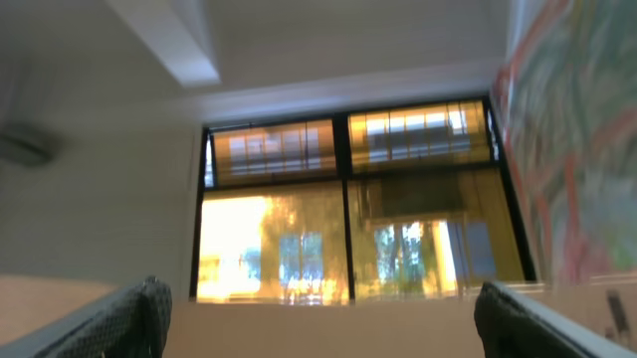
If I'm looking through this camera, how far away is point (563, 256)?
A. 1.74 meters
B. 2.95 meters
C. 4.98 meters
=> A. 1.74 meters
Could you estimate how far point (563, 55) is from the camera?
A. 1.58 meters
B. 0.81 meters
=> A. 1.58 meters
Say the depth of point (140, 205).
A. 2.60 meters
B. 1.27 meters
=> A. 2.60 meters
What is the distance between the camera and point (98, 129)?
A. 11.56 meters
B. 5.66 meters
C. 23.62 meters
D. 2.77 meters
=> D. 2.77 meters
